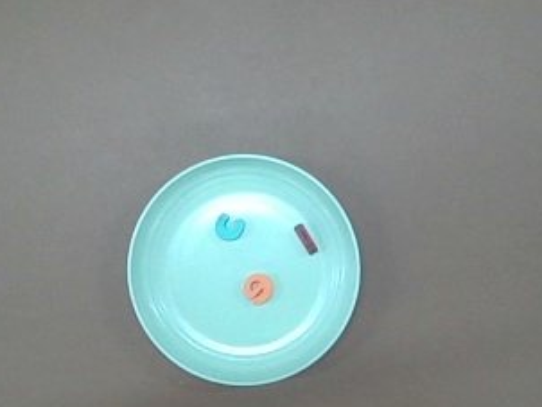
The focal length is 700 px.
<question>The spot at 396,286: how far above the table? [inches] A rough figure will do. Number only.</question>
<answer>0</answer>
